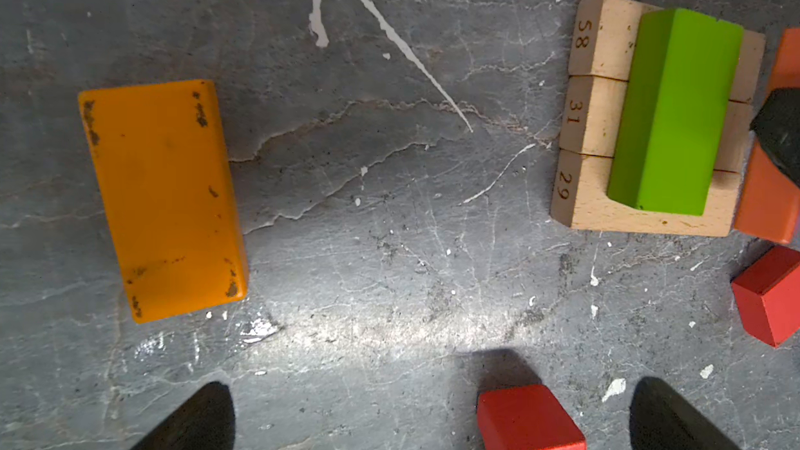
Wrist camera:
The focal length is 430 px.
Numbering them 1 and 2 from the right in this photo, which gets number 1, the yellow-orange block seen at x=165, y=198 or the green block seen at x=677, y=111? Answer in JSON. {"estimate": "the green block"}
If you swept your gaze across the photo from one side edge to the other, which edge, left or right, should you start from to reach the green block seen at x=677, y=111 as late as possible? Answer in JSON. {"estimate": "left"}
